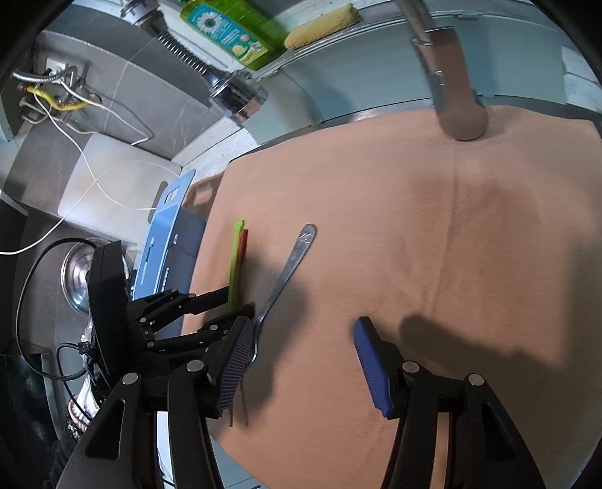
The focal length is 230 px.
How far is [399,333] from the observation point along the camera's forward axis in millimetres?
139

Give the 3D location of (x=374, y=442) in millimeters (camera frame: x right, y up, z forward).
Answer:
(51, -128, 121)

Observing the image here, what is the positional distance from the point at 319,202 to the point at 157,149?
64.3 centimetres

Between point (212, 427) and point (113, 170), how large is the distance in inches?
27.24

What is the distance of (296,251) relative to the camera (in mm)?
209

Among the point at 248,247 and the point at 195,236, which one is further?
the point at 195,236

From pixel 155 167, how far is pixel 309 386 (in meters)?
0.722

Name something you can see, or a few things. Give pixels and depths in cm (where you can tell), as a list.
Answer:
- pale grey ledge (321,43)
- peach-coloured cloth (432,245): 13.9 cm
- green dish-soap bottle (229,29)

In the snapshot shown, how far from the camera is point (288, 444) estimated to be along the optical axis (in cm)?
15.9

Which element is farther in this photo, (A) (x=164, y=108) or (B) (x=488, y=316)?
(A) (x=164, y=108)

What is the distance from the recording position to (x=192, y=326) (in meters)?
0.299

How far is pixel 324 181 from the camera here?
0.212m

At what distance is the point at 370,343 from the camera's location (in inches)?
3.70

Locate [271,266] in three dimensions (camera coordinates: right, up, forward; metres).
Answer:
(-0.031, -0.005, 0.226)

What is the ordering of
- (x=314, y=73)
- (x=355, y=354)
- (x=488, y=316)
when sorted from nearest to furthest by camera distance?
(x=488, y=316), (x=355, y=354), (x=314, y=73)

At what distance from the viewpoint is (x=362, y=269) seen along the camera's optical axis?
0.167 m

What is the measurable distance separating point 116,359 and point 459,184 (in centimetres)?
27.2

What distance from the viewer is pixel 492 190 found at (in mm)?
117
